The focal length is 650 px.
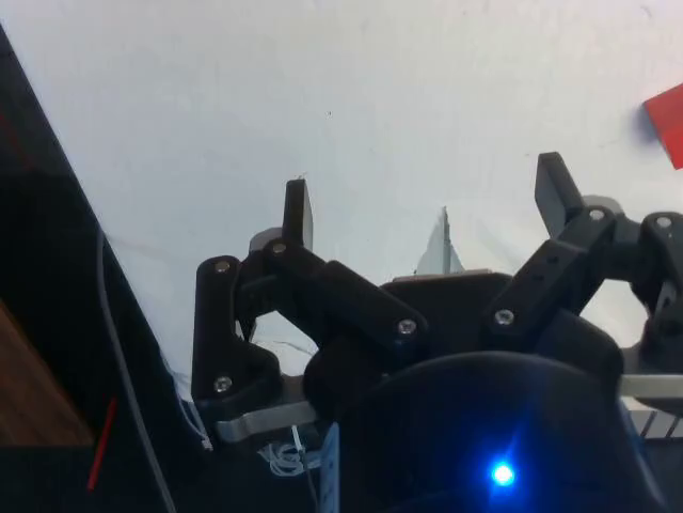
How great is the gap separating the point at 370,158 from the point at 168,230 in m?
0.242

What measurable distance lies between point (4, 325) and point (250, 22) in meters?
0.617

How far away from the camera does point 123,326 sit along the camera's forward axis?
1.240m

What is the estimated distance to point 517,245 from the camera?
2.366ft

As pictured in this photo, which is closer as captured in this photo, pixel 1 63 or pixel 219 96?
pixel 219 96

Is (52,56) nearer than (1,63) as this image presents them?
Yes

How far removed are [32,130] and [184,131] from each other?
107.7cm

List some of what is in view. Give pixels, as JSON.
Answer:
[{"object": "cube", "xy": [668, 122]}]

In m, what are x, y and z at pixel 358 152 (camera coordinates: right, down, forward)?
(0.014, -0.113, 0.634)

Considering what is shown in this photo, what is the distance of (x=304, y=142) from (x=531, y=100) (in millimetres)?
213

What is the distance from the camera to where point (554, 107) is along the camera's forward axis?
0.595 meters

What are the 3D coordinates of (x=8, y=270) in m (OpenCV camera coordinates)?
(-0.684, 0.006, 1.335)

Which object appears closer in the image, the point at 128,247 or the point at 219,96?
the point at 219,96

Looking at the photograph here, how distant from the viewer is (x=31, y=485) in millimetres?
1106

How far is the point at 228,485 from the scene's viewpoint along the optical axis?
1076mm

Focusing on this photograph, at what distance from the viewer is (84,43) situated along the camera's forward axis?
1.830 ft

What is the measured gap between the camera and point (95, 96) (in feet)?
1.955

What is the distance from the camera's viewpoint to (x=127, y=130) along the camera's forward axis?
2.039ft
